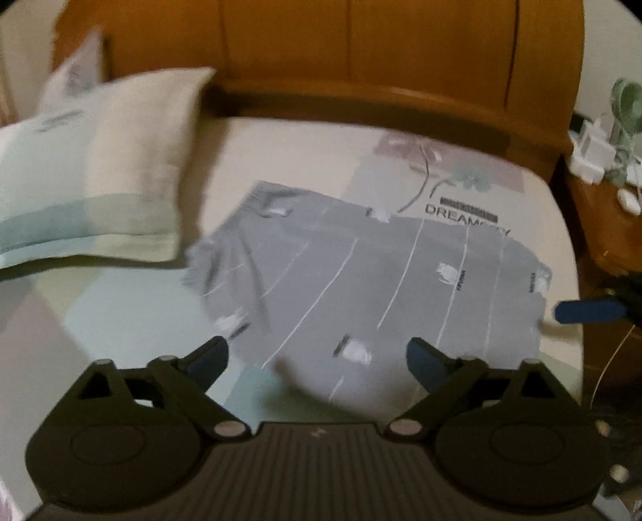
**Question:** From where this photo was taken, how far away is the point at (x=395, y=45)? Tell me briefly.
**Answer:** About 35.2 centimeters from the camera.

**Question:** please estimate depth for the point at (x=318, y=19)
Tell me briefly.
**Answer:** Maybe 36.4 centimeters.

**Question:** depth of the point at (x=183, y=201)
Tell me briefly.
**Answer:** Roughly 35.9 centimeters from the viewpoint.

